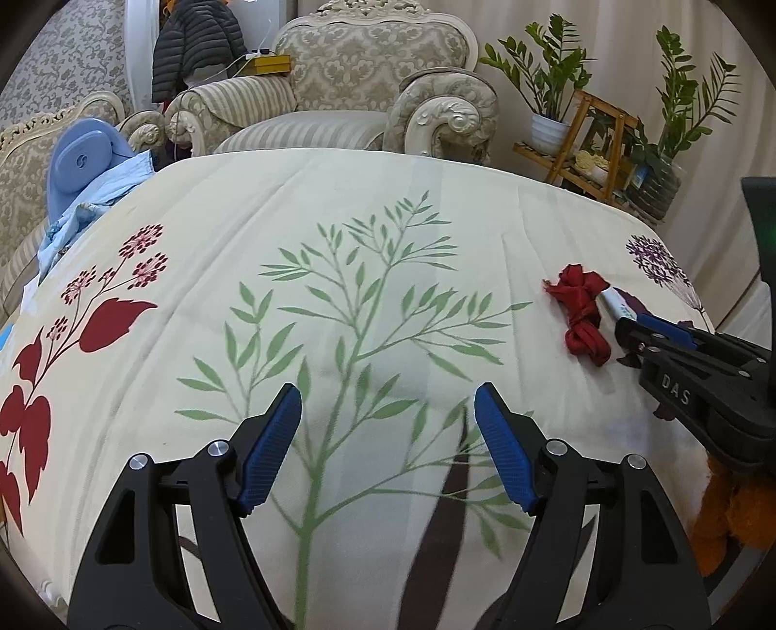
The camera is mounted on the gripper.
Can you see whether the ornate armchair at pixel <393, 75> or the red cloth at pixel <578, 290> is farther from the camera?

the ornate armchair

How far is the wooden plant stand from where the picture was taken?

77.4cm

